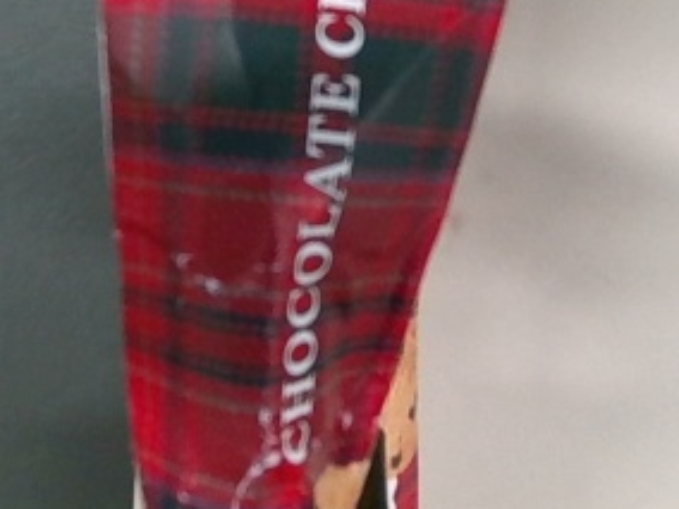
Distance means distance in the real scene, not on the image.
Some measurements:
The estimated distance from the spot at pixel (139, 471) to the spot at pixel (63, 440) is 156 mm.
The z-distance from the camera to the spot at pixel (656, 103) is 212 mm.
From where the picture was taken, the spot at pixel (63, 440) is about 236 mm away.
